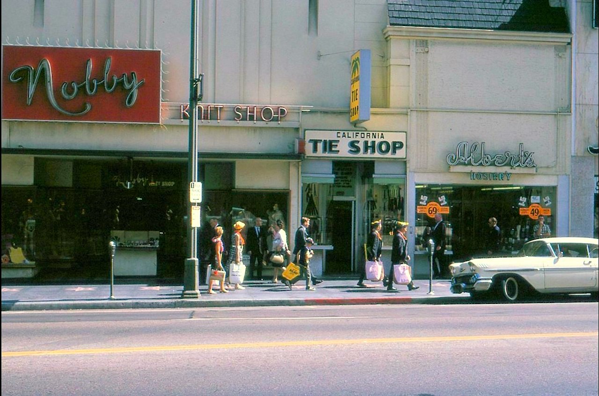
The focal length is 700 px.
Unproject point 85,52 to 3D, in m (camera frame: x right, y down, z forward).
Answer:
(-6.08, -4.14, 19.91)

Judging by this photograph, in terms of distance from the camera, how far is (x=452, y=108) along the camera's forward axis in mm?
21609

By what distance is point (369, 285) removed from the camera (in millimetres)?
19062

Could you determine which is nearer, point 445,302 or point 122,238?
point 445,302

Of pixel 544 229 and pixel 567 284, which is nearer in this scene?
pixel 567 284

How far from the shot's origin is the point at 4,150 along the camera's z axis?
62.3 ft

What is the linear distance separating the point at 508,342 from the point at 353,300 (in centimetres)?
685

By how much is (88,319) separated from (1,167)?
8.49 m

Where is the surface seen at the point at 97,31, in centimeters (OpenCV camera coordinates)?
(-593, -489, 2050)

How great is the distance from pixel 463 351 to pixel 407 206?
12.3 m

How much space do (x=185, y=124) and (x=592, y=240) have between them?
11.3 m

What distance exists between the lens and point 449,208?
2195 centimetres

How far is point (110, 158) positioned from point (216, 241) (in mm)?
5109

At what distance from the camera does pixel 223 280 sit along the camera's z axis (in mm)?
17328

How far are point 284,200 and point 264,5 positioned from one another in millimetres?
5920

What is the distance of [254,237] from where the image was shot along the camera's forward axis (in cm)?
2002

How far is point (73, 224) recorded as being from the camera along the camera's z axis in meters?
23.5

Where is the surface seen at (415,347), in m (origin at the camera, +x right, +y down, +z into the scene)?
(1.60, 2.06, 9.66)

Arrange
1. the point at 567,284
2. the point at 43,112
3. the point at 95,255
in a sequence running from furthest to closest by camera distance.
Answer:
the point at 95,255, the point at 43,112, the point at 567,284

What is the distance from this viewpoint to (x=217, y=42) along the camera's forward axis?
20938 mm

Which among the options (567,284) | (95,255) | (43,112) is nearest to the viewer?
(567,284)

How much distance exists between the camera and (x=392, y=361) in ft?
28.6

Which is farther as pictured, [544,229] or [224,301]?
[544,229]
